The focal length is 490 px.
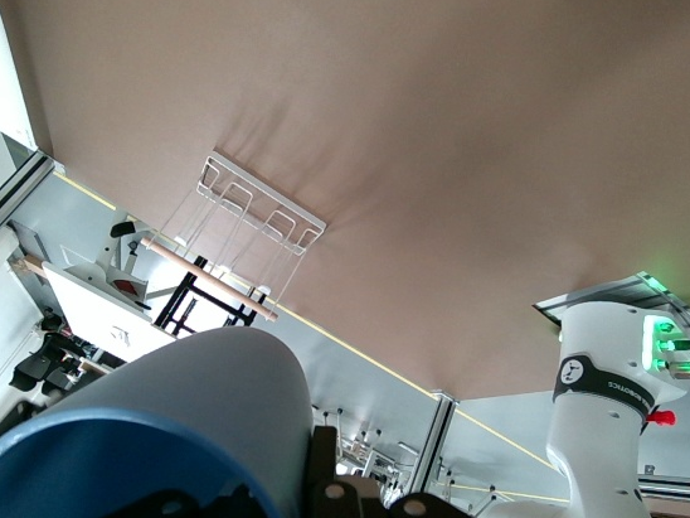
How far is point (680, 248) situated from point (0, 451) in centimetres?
66.7

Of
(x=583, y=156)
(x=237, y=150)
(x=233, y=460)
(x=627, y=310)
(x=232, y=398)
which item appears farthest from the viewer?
(x=237, y=150)

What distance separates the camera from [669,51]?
41.0 cm

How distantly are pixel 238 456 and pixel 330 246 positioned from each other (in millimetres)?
814

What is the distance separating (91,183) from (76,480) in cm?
112.6

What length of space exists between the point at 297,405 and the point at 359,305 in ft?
3.03

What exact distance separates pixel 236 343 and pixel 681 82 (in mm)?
461

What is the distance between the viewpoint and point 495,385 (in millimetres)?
1128

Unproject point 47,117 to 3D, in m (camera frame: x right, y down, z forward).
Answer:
(-0.584, -0.276, 0.956)

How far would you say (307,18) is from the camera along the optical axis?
20.91 inches

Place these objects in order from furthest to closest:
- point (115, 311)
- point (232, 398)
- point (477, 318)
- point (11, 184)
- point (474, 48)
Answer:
1. point (115, 311)
2. point (11, 184)
3. point (477, 318)
4. point (474, 48)
5. point (232, 398)

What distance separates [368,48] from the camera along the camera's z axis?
0.53 meters

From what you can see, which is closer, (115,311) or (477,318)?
(477,318)

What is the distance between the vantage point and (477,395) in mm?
1228

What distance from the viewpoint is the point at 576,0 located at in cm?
40.9

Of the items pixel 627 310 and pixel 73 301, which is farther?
pixel 73 301

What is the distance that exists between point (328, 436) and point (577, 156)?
490 millimetres

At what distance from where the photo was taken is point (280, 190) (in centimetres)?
83.2

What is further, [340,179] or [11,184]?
[11,184]

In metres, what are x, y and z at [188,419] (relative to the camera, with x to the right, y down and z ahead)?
(-0.034, 0.035, 0.104)

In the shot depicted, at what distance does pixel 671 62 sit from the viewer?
41.7 cm

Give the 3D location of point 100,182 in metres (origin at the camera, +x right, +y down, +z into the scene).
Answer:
(-0.557, -0.175, 1.108)

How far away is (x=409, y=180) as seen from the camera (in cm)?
67.6
